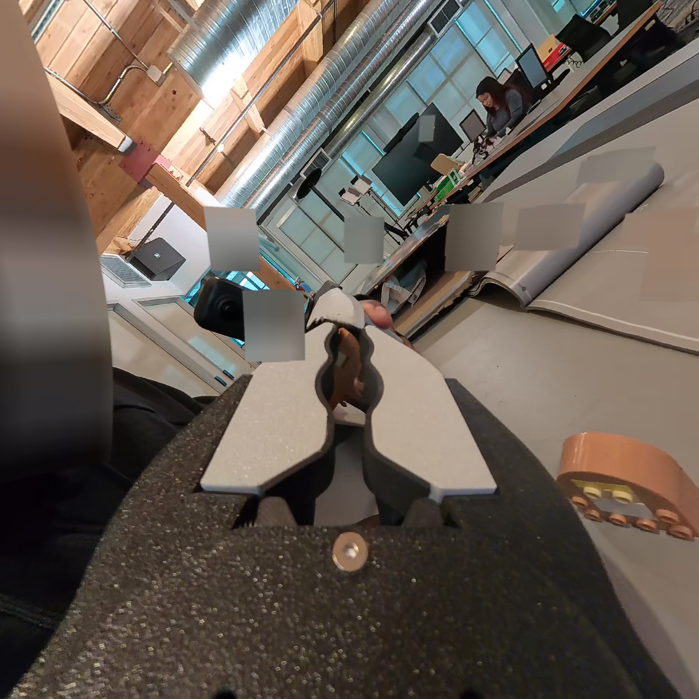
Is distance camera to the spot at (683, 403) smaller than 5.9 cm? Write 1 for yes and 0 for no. 0
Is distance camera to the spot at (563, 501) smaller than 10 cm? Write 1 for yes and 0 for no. 1
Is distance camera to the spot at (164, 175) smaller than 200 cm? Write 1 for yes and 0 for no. 0
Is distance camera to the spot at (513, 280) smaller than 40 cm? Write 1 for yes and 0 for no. 1
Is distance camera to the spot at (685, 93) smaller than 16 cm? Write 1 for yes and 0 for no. 0
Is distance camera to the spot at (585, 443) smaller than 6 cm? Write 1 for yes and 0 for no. 0
